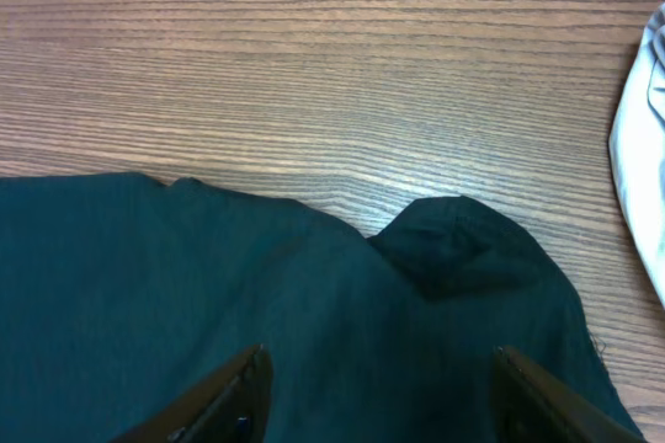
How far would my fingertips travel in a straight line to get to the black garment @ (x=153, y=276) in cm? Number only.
21.0
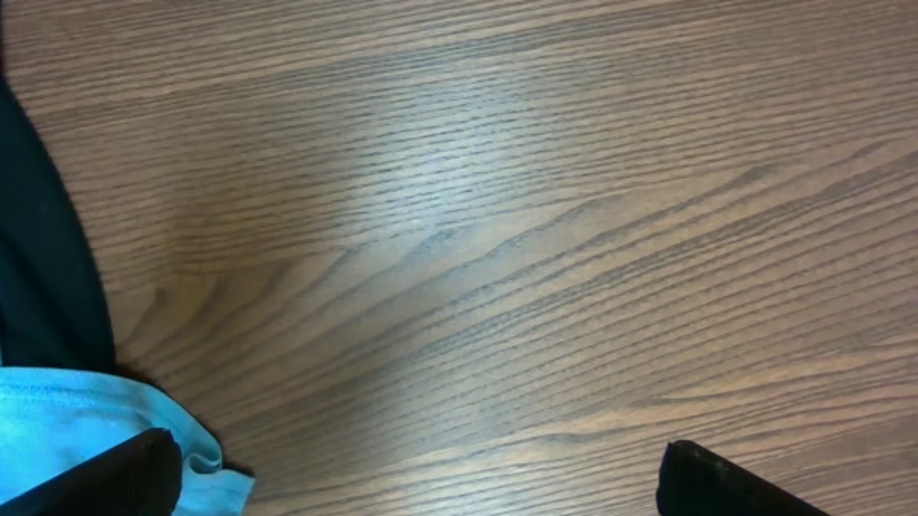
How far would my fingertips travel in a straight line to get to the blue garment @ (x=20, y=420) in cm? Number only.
21.8
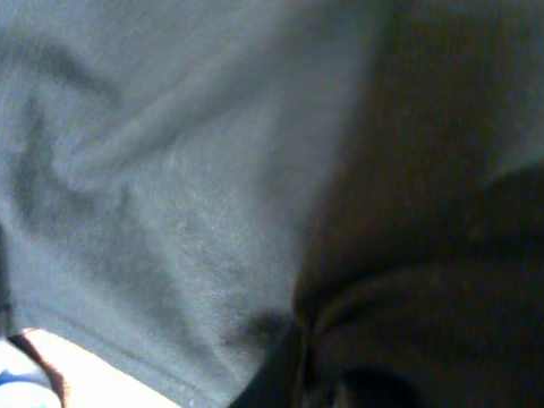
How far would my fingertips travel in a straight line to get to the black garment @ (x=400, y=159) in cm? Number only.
4.9
